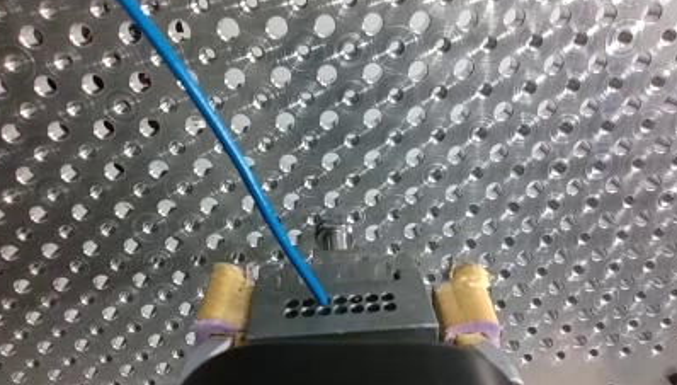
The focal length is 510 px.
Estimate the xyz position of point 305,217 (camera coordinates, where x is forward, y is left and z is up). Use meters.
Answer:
(0.253, 0.016, -0.012)

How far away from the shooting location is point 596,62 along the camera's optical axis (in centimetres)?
22.9

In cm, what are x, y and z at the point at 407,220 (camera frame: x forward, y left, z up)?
(25.7, -3.5, -1.4)

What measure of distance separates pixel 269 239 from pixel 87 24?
0.399 ft

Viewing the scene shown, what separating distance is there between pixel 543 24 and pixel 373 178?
0.099 meters

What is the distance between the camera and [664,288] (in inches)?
11.17

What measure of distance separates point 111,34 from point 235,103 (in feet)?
0.182

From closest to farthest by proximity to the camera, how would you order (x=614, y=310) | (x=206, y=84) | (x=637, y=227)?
(x=206, y=84), (x=637, y=227), (x=614, y=310)

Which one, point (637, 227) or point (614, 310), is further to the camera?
point (614, 310)

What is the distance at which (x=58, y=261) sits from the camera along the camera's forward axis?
10.07 inches

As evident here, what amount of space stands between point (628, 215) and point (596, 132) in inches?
2.08

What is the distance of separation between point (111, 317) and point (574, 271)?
0.818ft

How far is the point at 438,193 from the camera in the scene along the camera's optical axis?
25.1cm

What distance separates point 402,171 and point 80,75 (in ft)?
0.481

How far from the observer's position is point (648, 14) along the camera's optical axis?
8.70 inches

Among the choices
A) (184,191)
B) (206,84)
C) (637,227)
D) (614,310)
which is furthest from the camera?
(614,310)

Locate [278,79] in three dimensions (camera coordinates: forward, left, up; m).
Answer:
(0.224, 0.026, 0.049)

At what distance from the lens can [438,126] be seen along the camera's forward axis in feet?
0.778

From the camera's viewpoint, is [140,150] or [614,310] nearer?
[140,150]

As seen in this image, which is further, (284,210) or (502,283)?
(502,283)

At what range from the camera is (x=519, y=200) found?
256mm

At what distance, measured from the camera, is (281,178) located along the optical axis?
0.799 ft

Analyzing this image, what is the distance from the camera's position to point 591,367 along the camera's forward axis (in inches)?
12.02
